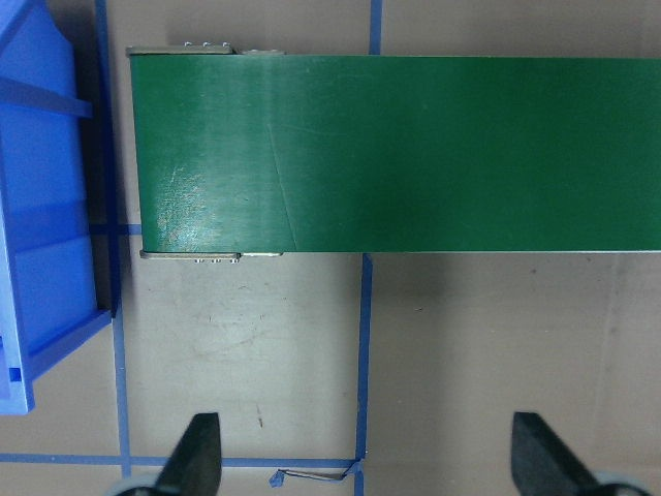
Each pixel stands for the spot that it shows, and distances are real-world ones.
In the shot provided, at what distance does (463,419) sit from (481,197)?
0.783 feet

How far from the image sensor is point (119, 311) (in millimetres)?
462

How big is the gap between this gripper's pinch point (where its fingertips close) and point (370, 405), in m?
0.34

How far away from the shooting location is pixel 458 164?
1.227 ft

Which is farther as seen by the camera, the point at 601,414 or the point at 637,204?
the point at 601,414

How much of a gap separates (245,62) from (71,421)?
0.39 meters

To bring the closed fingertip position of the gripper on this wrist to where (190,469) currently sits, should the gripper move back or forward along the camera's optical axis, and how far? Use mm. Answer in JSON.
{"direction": "back", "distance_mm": 44}

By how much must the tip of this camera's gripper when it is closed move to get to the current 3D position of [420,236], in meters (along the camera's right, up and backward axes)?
(0.058, 0.069, -0.222)

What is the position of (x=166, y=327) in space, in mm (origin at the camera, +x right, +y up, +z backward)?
(-162, -75, -466)

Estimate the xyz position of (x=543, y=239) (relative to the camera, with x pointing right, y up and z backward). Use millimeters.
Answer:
(169, 9, -384)

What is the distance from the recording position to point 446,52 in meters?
0.43

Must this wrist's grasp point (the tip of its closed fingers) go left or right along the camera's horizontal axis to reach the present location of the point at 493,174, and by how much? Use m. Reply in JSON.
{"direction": "right", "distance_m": 0.113}

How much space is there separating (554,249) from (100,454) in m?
0.47

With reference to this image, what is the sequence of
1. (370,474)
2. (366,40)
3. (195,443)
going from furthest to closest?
(370,474) → (366,40) → (195,443)

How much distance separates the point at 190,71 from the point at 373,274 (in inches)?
9.29

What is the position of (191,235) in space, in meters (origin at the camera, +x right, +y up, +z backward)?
(-0.113, 0.012, -0.381)

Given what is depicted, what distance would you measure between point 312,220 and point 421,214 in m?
0.09

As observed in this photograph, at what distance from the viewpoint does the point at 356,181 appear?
37.5cm

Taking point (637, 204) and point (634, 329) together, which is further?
point (634, 329)

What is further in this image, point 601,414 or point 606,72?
point 601,414

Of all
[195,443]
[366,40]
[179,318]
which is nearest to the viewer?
[195,443]

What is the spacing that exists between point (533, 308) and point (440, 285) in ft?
0.31

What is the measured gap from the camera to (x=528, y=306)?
1.531 feet

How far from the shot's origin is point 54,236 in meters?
0.38

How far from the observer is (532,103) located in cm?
36.7

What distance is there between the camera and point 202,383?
18.74 inches

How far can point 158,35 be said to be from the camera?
0.42m
